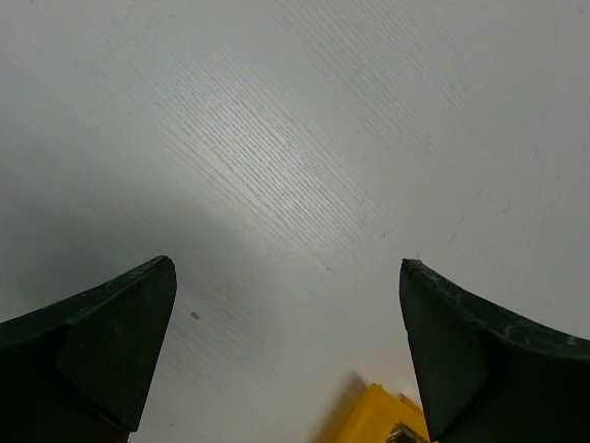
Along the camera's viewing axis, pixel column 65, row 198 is 0.249 m out.
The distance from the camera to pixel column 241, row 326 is 0.290 m.
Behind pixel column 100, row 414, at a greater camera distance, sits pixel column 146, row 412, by 0.180 m.
